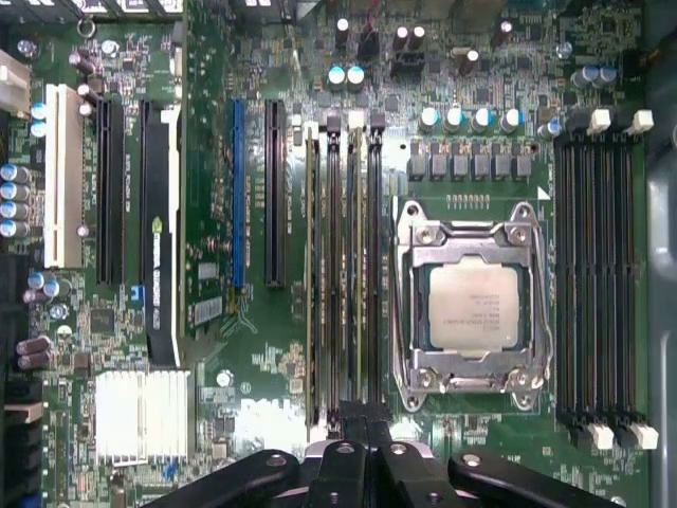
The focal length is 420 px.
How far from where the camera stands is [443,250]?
203 mm

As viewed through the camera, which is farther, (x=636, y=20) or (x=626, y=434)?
(x=636, y=20)

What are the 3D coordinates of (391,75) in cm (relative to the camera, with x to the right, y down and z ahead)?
(2.8, -9.3, 21.0)

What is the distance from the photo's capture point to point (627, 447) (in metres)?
0.19

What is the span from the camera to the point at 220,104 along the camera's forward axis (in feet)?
0.57

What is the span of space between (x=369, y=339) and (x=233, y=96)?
0.441 ft

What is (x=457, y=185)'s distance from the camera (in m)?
0.21

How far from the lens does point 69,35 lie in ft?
0.69

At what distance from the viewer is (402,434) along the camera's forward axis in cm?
20.6

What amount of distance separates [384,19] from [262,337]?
0.17 meters

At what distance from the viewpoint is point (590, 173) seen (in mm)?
206

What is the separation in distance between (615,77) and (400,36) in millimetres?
108

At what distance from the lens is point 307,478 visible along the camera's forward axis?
0.10 metres

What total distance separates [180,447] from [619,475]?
217 mm

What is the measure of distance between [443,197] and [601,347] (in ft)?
0.35

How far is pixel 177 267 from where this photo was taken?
13.9 centimetres

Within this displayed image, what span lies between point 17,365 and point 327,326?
0.15m

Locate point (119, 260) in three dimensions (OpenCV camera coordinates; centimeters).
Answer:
(-10.8, 0.0, 20.7)

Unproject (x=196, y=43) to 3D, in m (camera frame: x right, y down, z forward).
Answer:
(-0.050, -0.076, 0.146)
